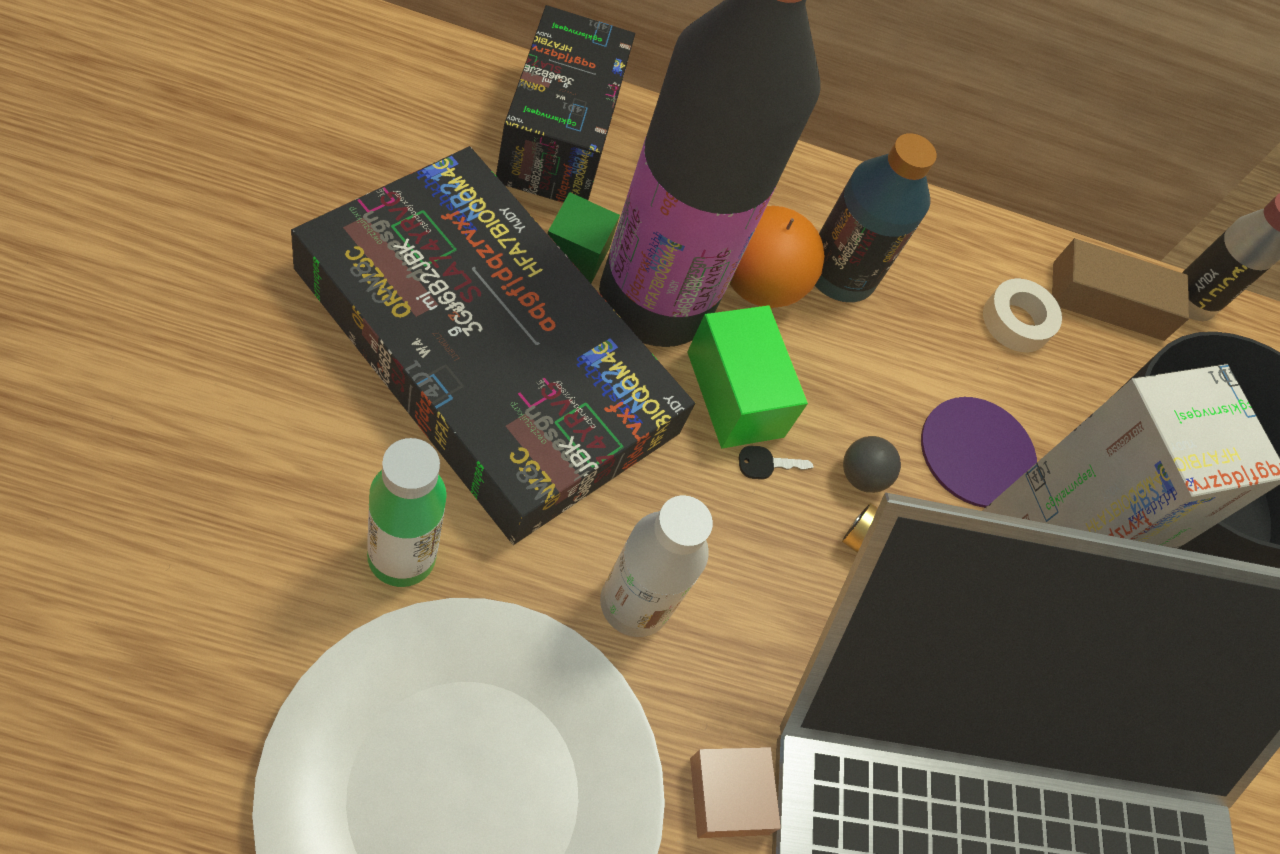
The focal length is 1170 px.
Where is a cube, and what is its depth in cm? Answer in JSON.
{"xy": [584, 233], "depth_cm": 83.6}
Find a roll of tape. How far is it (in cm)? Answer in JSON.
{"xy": [1015, 328], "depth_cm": 90.9}
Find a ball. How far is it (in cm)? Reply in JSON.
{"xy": [871, 464], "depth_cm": 80.1}
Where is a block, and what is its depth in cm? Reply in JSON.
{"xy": [734, 792], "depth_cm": 68.7}
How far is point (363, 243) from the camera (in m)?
0.785
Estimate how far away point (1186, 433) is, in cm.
64.7
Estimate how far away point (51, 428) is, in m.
0.727
